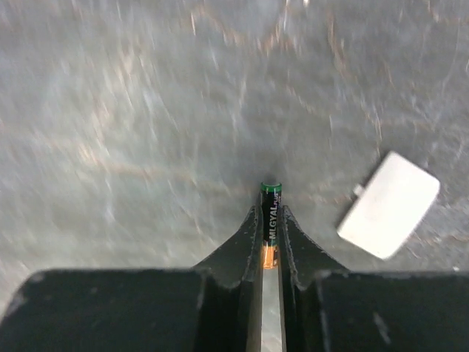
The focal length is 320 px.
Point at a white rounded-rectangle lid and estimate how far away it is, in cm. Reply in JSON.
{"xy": [388, 214], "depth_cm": 16.0}
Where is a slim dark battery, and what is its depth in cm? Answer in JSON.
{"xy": [271, 211], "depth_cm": 13.6}
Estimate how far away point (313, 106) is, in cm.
14.2
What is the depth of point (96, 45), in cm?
12.2
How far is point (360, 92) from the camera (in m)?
0.14
